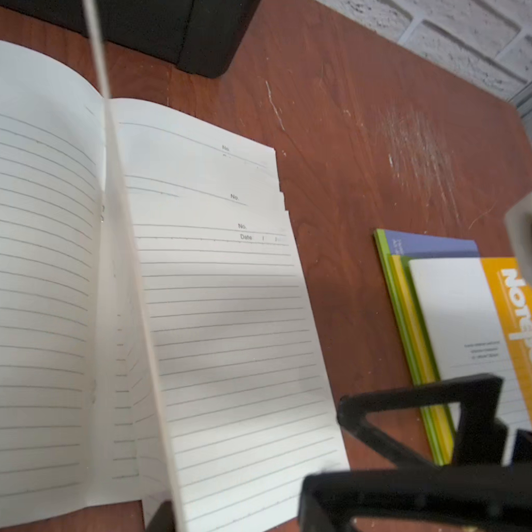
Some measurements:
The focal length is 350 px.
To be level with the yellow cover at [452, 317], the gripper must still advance 208 millimetres.
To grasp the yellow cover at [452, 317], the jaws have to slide right.
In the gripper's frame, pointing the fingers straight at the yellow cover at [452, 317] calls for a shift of 184 millimetres right and 51 millimetres down.
